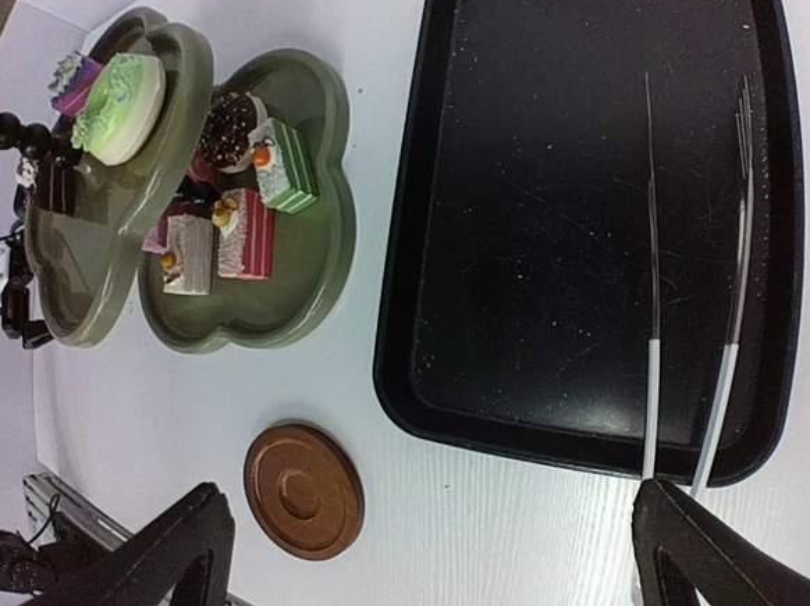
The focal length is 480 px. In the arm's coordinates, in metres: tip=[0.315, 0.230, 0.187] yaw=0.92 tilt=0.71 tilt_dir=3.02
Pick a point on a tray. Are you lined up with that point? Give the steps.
Tray: pixel (557, 189)
Going straight down, the gripper lands at: (561, 400)
Offset right in the picture ≈ 0.002 m
Offset up in the picture ≈ 0.126 m
Picture right, in the arm's axes = (cos(yaw), sin(yaw)) = (cos(0.92), sin(0.92)) = (0.606, 0.796)
Picture up, in the arm's axes = (-sin(yaw), cos(yaw)) = (-0.796, 0.606)
Move = offset right × picture right + offset up × picture up = 0.002 × (0.606, 0.796) + 0.126 × (-0.796, 0.606) = (-0.099, 0.078) m
Target = tip + move = (0.315, 0.230) + (-0.099, 0.078) = (0.216, 0.308) m
Length of the move = √((-0.099)² + 0.078²) = 0.126 m
Lined up (within 0.02 m)? 0.126 ≥ 0.02, so no
